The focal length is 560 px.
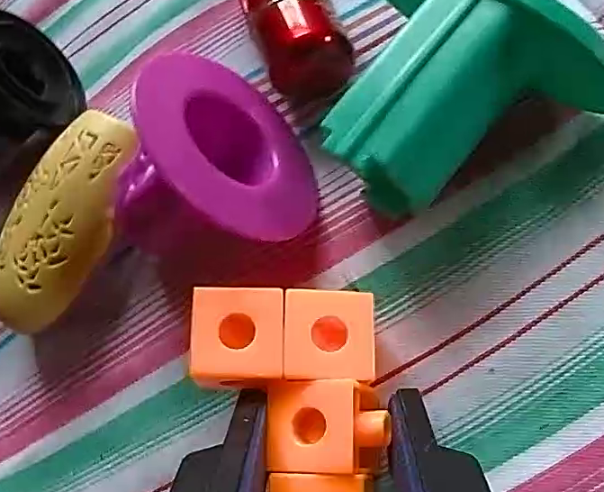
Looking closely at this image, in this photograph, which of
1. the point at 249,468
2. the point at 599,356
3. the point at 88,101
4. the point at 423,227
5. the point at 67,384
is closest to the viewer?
the point at 249,468

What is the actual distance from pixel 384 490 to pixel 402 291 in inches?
1.91

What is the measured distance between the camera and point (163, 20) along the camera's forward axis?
19.7cm

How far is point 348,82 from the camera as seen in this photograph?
0.158 meters

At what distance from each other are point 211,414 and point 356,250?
5.8 centimetres

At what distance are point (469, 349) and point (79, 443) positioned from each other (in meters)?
0.117

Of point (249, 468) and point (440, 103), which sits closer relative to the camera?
point (249, 468)

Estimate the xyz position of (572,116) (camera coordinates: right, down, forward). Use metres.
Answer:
(0.072, -0.035, 0.132)

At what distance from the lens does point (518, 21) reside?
0.366ft

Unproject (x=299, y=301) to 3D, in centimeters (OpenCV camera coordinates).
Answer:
(-0.1, 1.2, 11.7)

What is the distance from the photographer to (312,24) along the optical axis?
146 millimetres

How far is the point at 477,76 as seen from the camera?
0.114 meters

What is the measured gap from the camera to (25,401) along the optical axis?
0.166 meters

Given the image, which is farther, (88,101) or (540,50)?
(88,101)

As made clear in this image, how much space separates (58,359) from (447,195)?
130 millimetres

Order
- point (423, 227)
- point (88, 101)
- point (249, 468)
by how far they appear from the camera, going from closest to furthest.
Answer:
1. point (249, 468)
2. point (423, 227)
3. point (88, 101)

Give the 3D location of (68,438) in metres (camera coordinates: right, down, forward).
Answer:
(-0.073, 0.059, 0.155)

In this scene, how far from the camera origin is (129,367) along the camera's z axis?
15.5 cm

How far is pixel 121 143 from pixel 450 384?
0.115m

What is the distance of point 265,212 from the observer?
13.0cm

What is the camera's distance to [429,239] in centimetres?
13.6

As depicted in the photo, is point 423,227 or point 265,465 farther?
point 423,227
